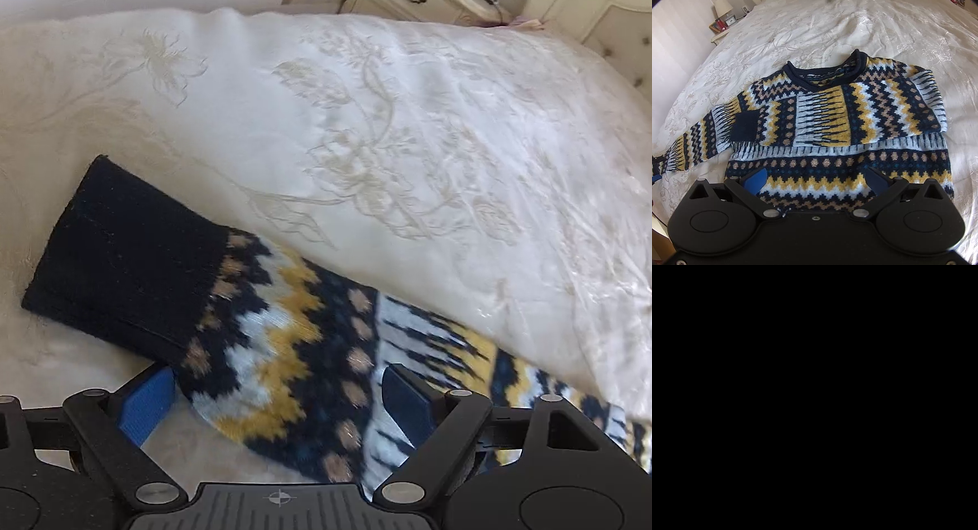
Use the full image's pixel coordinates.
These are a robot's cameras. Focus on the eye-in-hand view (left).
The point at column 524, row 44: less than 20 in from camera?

no

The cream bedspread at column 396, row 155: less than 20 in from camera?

yes

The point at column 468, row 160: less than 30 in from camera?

yes

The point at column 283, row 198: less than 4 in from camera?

no

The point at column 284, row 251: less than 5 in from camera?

no

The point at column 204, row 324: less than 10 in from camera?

yes

